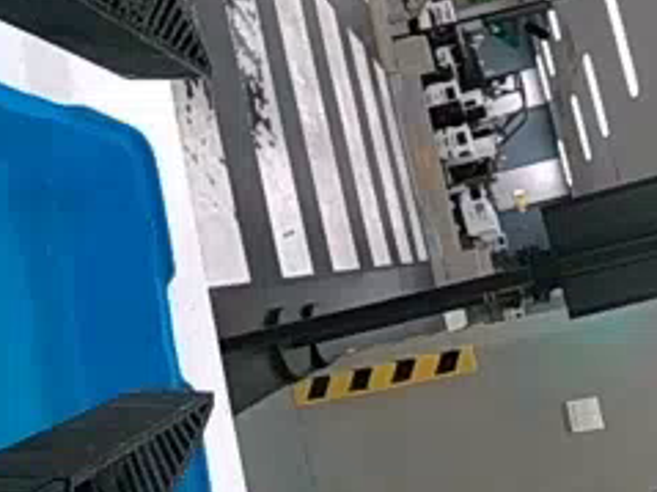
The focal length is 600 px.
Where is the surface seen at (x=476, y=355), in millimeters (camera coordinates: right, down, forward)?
(602, 445, 2363)

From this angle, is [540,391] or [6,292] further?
[540,391]

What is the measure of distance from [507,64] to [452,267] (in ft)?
9.85

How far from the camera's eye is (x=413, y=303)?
1.71 meters

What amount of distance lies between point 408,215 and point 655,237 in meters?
4.65

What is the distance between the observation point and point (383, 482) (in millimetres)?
2489

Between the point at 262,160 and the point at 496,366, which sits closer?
the point at 496,366

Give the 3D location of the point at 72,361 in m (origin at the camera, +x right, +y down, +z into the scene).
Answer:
(-0.186, 0.085, 0.478)

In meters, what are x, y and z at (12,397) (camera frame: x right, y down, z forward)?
(-0.204, 0.099, 0.430)

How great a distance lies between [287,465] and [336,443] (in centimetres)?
24.4

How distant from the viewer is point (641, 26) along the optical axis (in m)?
5.21

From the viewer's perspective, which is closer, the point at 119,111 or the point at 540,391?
the point at 119,111

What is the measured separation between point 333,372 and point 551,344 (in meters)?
0.96

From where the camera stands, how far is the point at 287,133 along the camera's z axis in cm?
331.9

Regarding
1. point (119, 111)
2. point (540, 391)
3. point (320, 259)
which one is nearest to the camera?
point (119, 111)

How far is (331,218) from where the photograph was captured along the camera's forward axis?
370.3 centimetres

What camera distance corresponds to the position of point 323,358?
302.7cm

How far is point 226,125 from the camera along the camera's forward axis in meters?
2.63

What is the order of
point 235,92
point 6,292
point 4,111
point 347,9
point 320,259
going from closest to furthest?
point 4,111
point 6,292
point 235,92
point 320,259
point 347,9

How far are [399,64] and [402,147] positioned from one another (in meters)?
1.09

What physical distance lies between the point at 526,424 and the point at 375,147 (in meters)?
3.46

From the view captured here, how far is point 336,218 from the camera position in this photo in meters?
3.78

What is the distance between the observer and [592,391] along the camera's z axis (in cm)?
220.9
